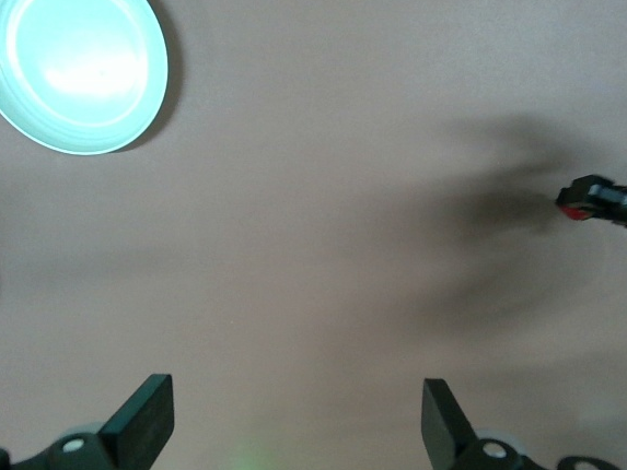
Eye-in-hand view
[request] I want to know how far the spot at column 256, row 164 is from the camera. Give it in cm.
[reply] 49.8 centimeters
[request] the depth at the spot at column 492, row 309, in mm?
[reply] 557 millimeters
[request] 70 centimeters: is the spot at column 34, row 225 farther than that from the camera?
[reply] No
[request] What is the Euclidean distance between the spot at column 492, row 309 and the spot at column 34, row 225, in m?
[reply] 0.592 meters
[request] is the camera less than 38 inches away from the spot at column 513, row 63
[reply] Yes
